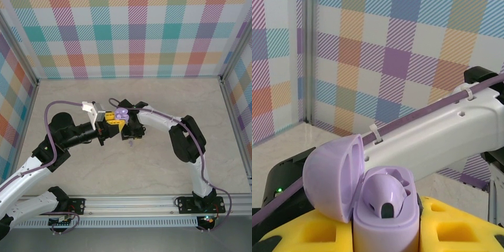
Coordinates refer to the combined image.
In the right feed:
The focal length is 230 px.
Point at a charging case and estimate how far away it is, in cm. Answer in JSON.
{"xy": [384, 231], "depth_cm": 5.9}
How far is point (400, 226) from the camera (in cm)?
6.0
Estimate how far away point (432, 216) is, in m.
0.070
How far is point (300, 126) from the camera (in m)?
0.873
